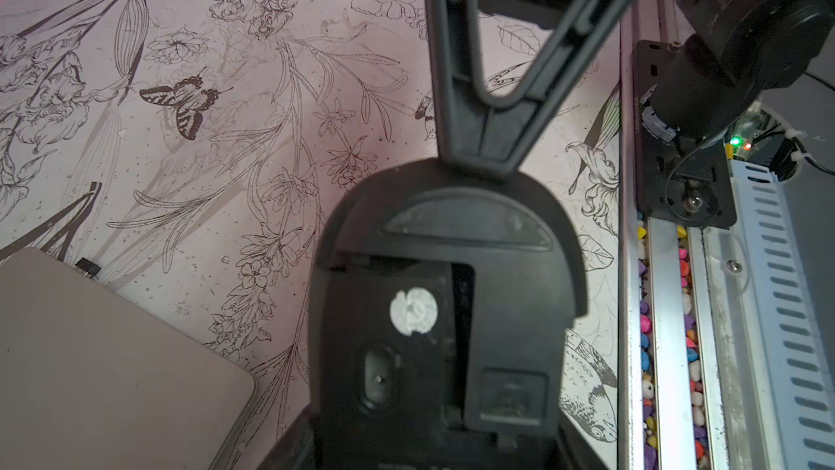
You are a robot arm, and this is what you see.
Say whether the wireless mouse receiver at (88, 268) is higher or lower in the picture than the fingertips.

higher

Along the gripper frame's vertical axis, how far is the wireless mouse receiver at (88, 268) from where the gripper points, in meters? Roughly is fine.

down 0.05

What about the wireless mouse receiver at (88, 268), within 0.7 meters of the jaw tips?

yes

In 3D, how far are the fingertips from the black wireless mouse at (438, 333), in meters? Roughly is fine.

0.04

